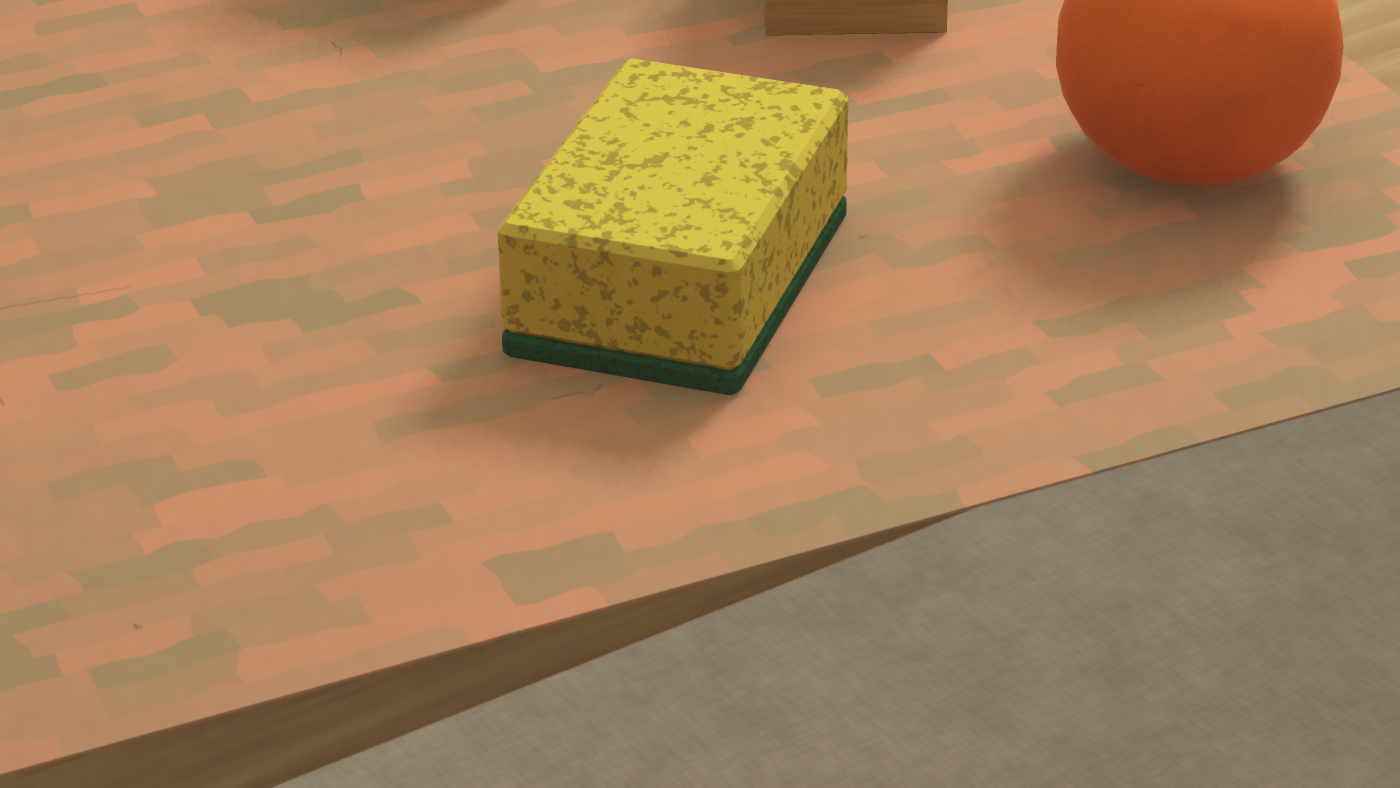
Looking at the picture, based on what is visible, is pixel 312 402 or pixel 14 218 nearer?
pixel 312 402

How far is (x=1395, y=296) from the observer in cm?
86.0

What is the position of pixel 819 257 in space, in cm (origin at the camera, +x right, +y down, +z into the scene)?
(2.8, -3.2, 87.4)

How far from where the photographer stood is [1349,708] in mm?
2087

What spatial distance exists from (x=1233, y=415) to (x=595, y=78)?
21.7cm

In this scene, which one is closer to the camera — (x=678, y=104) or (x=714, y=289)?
(x=714, y=289)

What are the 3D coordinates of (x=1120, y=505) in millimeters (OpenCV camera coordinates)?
(257, 68, 2260)

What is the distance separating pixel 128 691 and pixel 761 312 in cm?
17.8

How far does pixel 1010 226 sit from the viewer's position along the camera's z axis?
0.889 meters

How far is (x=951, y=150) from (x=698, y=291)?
5.15 inches

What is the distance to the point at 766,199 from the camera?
2.725 ft

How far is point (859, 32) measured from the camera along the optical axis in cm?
97.4

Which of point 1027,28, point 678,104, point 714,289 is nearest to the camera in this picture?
point 714,289

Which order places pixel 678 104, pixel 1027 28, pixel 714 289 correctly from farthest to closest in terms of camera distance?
pixel 1027 28, pixel 678 104, pixel 714 289

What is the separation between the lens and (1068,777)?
2.036 m

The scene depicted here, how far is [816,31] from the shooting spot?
3.194ft

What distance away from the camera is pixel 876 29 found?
0.974 meters

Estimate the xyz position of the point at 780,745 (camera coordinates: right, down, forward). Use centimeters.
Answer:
(4.5, 19.6, 206.1)

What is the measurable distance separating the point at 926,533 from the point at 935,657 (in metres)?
0.125

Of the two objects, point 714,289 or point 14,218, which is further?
point 14,218

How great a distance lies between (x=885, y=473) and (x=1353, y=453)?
1.553 m

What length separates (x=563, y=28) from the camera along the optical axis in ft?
3.209

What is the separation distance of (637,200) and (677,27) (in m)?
0.158
